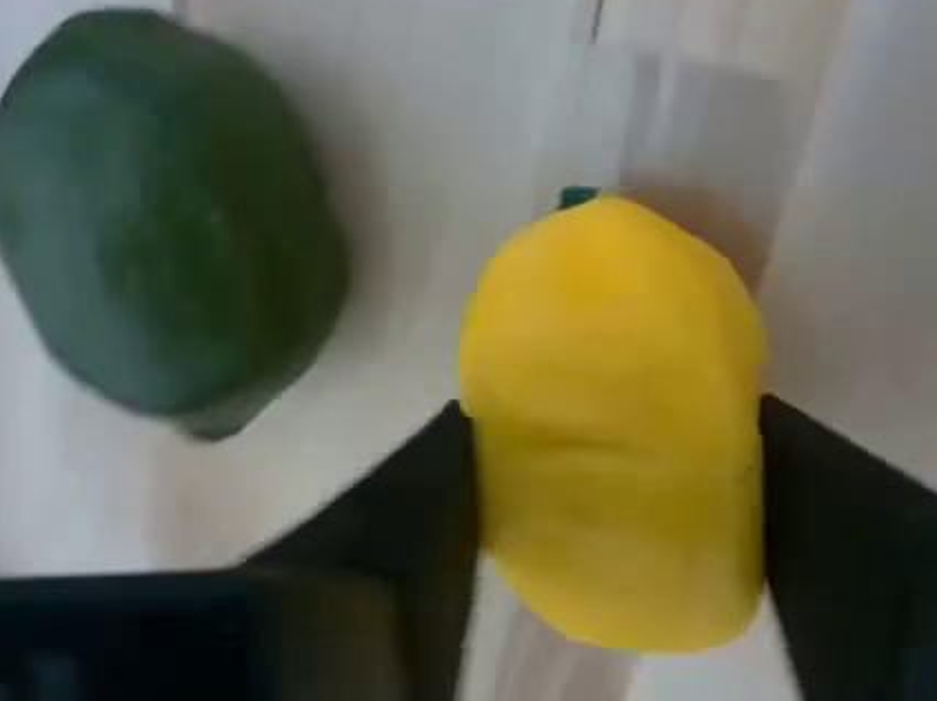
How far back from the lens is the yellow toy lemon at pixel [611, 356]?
8.9cm
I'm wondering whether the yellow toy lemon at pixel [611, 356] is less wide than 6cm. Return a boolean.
True
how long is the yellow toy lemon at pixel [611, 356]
6.1cm
